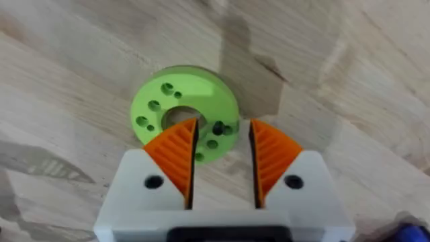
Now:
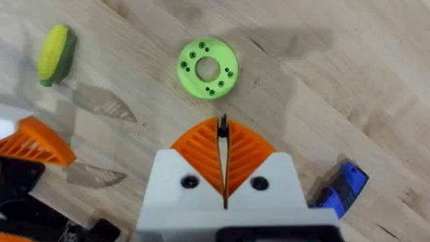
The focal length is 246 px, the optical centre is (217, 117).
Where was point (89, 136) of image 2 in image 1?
[38, 198]
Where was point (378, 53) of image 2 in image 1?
out of view
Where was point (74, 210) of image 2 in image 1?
out of view
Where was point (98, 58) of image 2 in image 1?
[2, 106]
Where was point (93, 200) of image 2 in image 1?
out of view
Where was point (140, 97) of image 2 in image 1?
[88, 154]
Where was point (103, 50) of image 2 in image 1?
[4, 94]
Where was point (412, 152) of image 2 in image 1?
out of view
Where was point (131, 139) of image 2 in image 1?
[94, 200]
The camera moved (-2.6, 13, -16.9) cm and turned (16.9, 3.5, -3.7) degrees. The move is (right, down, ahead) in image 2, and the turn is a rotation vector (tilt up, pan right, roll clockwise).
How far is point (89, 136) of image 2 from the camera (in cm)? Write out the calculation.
Same point in image 1: (38, 198)
Lens distortion: small
Corrected for the turn = (38, 198) rotated by (-16.9, -3.5, 3.7) degrees = (-26, 282)
Disparity in y = 282 - 136 = 146 px
Pixels from centre = 282 - 117 = 165 px
Depth = (focal length × move down - pixels from centre × move ahead) / disparity = (246 × 13 - 165 × (-16.9)) / 146 = (3198 - (-2788.5)) / 146 = 5986.5 / 146 = 41.0 cm
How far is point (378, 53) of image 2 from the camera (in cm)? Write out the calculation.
Same point in image 1: out of view, so can't triangulate
Estimated depth ≈ 35.7 cm
